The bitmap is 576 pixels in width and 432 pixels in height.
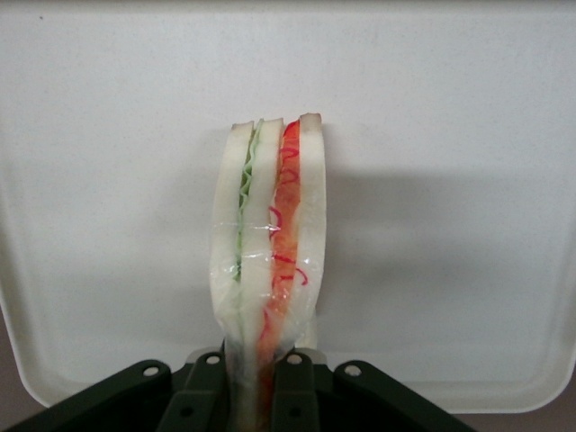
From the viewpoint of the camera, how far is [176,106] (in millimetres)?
198

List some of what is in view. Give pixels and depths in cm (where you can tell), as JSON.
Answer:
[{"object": "tray", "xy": [450, 135]}, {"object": "sandwich", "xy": [271, 234], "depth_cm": 13.0}]

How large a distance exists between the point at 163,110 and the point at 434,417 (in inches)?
7.57

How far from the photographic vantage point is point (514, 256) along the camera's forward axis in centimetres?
22.3

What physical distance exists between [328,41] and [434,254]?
14.3 cm

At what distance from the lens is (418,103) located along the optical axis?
0.197m

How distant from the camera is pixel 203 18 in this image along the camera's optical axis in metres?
0.185

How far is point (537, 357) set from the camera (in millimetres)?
245

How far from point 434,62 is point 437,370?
0.204m

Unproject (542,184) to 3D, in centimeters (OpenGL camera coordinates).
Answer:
(15.2, 2.2, -21.0)

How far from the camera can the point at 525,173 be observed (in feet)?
0.682

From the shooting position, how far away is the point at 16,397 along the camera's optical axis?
258 mm

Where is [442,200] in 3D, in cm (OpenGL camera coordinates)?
(9.3, 1.3, -21.3)

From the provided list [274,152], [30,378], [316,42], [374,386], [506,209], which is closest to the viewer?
[374,386]

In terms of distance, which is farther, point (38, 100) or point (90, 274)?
point (90, 274)

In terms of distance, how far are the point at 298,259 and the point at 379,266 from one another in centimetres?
11.3

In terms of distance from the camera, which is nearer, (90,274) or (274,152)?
(274,152)

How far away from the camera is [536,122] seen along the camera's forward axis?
0.200 m
